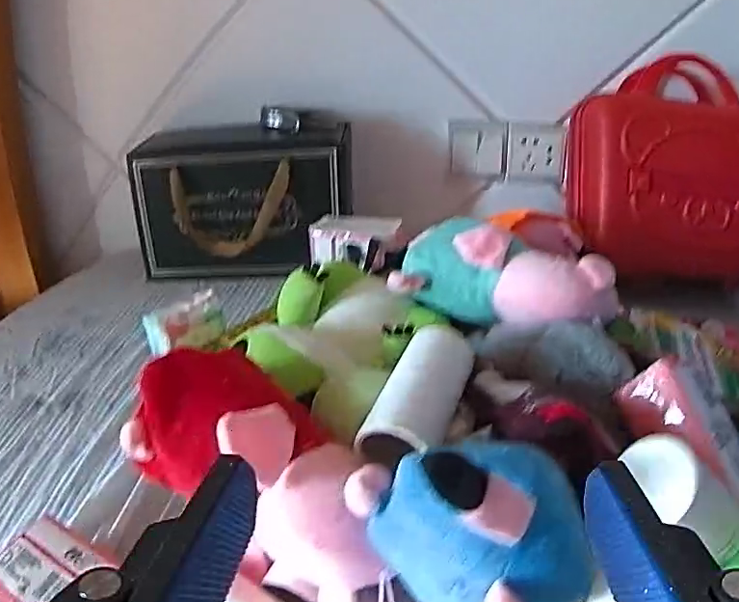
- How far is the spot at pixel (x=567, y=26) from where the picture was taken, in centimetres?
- about 68 centimetres
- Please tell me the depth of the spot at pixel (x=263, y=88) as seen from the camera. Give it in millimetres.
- about 733 millimetres
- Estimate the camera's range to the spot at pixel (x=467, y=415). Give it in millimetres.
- about 346 millimetres
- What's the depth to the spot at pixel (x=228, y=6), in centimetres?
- about 68 centimetres
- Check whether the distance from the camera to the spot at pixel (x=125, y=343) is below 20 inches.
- no
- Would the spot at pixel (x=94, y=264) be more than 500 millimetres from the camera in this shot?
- yes
